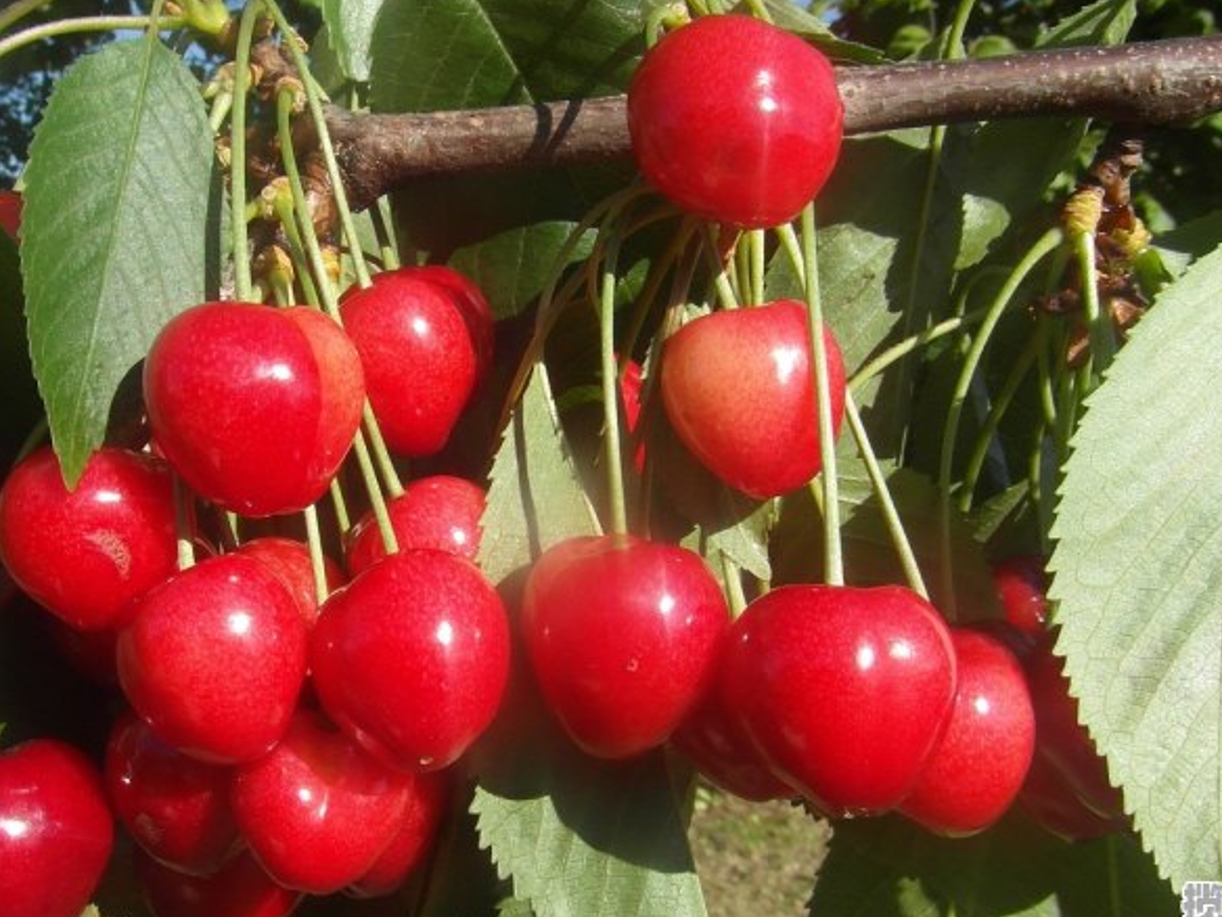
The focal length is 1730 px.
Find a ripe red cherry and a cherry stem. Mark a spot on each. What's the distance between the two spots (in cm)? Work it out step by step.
Ripe red cherry: pixel (842, 689), depth ≈ 17.0 cm
Cherry stem: pixel (823, 403), depth ≈ 18.2 cm
Offset across the image ≈ 2.8 cm
Depth offset = 18.2 − 17.0 = 1.2 cm
Total distance = √(offset across the image² + depth offset²) = √(2.8² + 1.2²) = 3.0 cm
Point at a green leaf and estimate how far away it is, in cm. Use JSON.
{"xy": [1177, 576], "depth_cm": 19.3}
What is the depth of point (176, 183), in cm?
19.1
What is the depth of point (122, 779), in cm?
18.4
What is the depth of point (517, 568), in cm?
18.8
